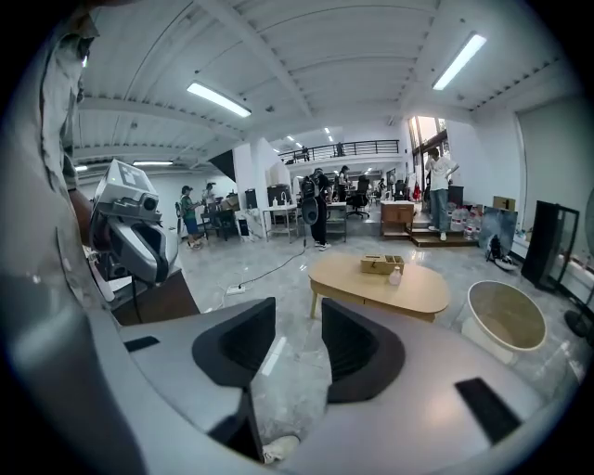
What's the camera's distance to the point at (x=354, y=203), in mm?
3616 millimetres, roughly.
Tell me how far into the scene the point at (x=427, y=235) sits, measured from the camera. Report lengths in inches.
About 89.9 inches.
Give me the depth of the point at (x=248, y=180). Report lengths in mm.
Roughly 4058 millimetres from the viewpoint.
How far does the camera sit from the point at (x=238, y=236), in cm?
I'd say 425.5 centimetres.
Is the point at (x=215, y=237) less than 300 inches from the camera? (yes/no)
Yes.
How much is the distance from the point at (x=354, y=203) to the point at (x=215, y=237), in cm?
About 455.7 centimetres.
